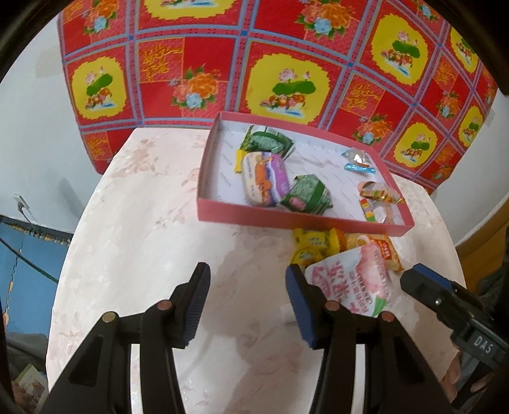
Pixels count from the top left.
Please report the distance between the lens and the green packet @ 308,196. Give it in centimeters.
around 17.8 cm
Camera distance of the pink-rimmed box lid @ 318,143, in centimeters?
around 29.5 cm
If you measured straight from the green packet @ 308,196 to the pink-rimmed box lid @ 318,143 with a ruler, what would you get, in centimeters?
around 16.9 cm
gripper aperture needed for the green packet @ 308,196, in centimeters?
around 4.1 cm
